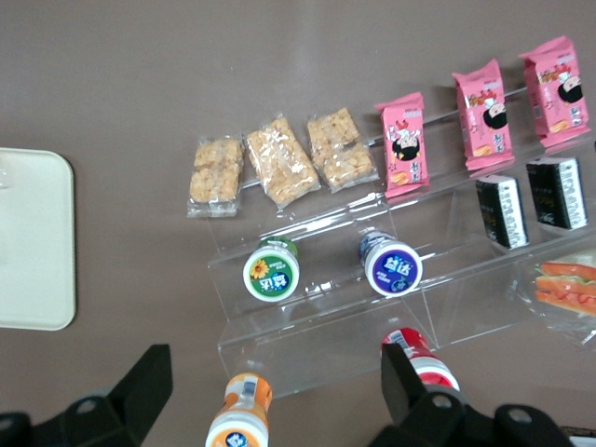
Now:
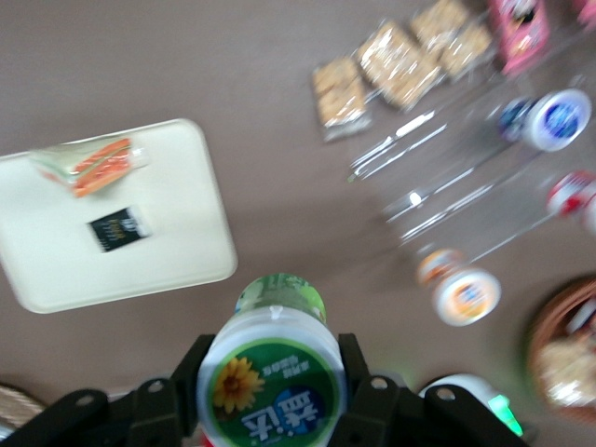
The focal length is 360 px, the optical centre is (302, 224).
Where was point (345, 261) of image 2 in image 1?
[194, 345]
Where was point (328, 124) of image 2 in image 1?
[193, 199]
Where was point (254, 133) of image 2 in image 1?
[128, 187]
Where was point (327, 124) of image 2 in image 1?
[193, 199]
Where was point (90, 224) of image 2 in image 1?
out of view
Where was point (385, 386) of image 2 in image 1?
on the gripper
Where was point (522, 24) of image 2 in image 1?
[403, 159]
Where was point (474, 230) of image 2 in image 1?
[337, 348]
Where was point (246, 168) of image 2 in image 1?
[111, 220]
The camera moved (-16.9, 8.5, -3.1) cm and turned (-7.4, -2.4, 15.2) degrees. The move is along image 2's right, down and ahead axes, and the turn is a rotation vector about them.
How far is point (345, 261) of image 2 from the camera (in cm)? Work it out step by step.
Same point in image 1: (194, 345)
Lens distortion: small
Without the rotation = (194, 345) rotated by (7.4, 2.4, -15.2) degrees = (242, 315)
Disparity in x = 242 - 345 = -103 px
Pixels from centre = 242 - 302 = -60 px
Depth = (focal length * move right - pixels from centre * move ahead) / disparity = (360 * (-16.9) - (-60) * (-3.1)) / (-103) = (-6084 - 186) / (-103) = -6270 / (-103) = 60.9 cm
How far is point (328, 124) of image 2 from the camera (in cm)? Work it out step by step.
Same point in image 1: (193, 199)
Lens distortion: small
Without the rotation = (193, 199) rotated by (7.4, 2.4, -15.2) degrees = (199, 180)
Disparity in x = 199 - 328 = -129 px
Pixels from centre = 199 - 302 = -103 px
Depth = (focal length * move right - pixels from centre * move ahead) / disparity = (360 * (-16.9) - (-103) * (-3.1)) / (-129) = (-6084 - 319.3) / (-129) = -6403.3 / (-129) = 49.6 cm
